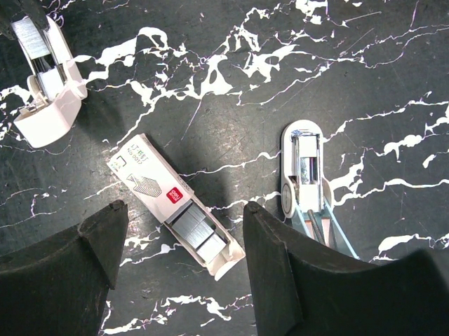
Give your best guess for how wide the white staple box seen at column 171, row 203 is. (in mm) The white staple box seen at column 171, row 203: about 29 millimetres.
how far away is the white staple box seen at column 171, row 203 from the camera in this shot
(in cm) About 19.8 centimetres from the camera.
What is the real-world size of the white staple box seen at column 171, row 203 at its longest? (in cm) 11.0 centimetres.
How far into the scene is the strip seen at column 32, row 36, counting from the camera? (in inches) Depth: 7.0 inches.
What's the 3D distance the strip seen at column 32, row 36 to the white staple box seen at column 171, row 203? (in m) Around 0.130 metres.
